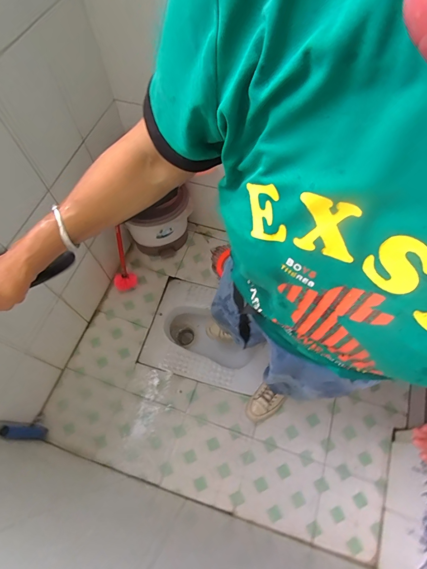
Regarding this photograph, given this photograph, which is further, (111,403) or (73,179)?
(111,403)

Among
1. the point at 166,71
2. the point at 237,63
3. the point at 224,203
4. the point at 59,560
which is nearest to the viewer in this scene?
the point at 237,63

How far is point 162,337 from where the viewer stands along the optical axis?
1.28 meters

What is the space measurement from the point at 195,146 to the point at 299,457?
1098mm

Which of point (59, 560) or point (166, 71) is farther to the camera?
point (59, 560)

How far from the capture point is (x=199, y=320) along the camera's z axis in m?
1.43

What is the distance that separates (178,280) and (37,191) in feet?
2.20

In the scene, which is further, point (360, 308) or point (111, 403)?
point (111, 403)

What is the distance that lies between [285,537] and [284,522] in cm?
3.5

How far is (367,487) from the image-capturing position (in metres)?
1.02

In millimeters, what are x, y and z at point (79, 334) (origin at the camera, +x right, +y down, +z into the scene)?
(-510, 190, 1226)

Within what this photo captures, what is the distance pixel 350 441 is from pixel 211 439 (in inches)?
18.57

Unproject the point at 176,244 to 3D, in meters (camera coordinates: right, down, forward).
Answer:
(-0.162, -0.174, 1.419)

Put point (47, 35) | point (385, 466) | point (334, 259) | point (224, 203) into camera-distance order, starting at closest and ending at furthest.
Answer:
point (334, 259) → point (224, 203) → point (47, 35) → point (385, 466)

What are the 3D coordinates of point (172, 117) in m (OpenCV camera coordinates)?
(-0.034, -0.138, 0.266)

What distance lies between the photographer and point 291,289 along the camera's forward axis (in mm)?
273

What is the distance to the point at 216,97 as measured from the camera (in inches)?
8.56

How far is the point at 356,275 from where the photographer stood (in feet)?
0.74

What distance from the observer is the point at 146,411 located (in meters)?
1.14

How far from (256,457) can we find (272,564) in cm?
27.1

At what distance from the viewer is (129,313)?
130.3 centimetres

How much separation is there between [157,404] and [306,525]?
0.59m

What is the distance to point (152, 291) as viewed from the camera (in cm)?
134.6
